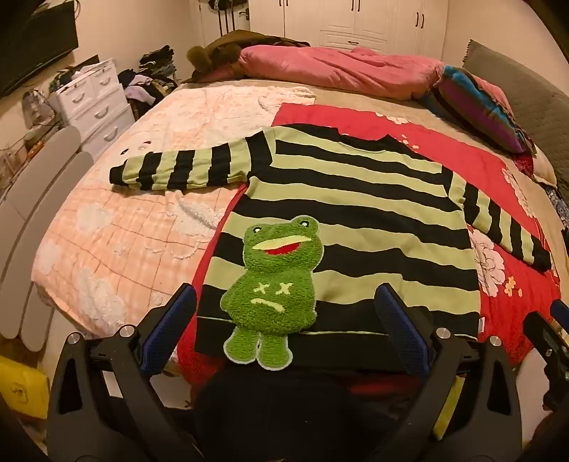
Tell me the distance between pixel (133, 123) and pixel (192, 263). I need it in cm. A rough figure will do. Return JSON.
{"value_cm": 164}
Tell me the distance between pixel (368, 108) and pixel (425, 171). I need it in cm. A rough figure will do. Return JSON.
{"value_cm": 38}
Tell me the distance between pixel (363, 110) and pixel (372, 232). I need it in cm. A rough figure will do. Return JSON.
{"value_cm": 54}
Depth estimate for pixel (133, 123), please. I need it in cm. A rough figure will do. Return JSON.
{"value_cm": 125}
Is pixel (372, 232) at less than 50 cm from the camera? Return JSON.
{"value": true}
